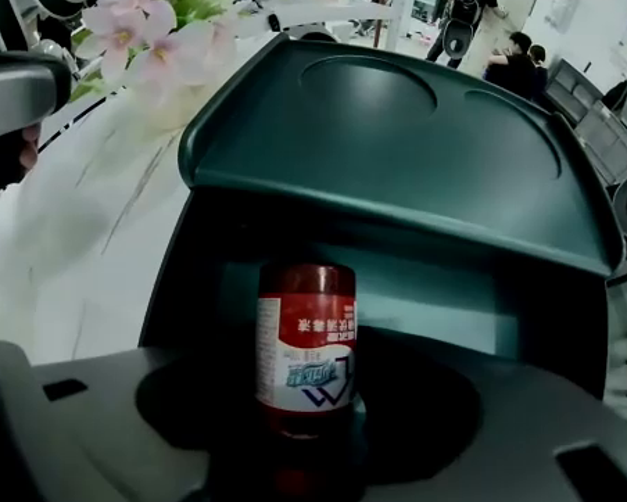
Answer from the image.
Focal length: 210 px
What's the distance between pixel [457, 232] and the lid at [402, 157]? [centimeters] No need to be exact. Number only.
4
what is distance between the box at [207, 297] and pixel [480, 214]
[centimeters] No need to be exact. Number only.
13
For this image, is the camera closer to the box at [207, 297] or not, when compared with the small bottle at [307, 344]? Answer yes or no.
No
Estimate the distance from the camera to the lid at [402, 157]. [centimeters] No need to be exact. Number only.
8
Say whether pixel [480, 214] is located less than 3 centimetres from the camera that shot this. Answer yes or no.
No
